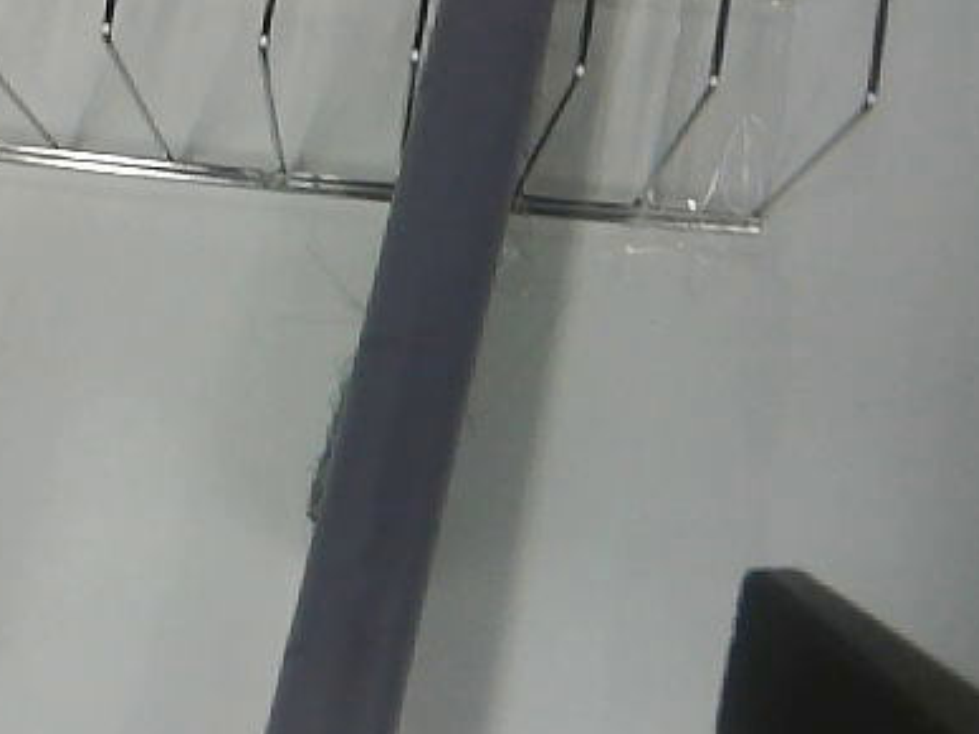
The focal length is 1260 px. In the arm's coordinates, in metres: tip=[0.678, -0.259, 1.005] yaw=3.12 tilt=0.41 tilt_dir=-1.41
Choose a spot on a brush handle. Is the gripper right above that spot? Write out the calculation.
Brush handle: pixel (413, 403)
Where the gripper would land: (365, 503)
Gap right in the picture ≈ 0.011 m
Gap up in the picture ≈ 0.021 m
Picture right, in the arm's axes = (cos(yaw), sin(yaw)) = (cos(3.12), sin(3.12)) = (-1.000, 0.022)
Picture up, in the arm's axes = (-sin(yaw), cos(yaw)) = (-0.022, -1.000)
Move = gap right * picture right + gap up * picture up = 0.011 * (-1.000, 0.022) + 0.021 * (-0.022, -1.000) = (-0.011, -0.021) m
Target = tip + move = (0.678, -0.259) + (-0.011, -0.021) = (0.667, -0.280) m
Length of the move = sqrt((-0.011)^2 + (-0.021)^2) = 0.024 m
Lined up (within 0.02 m)? 0.024 >= 0.02, so no
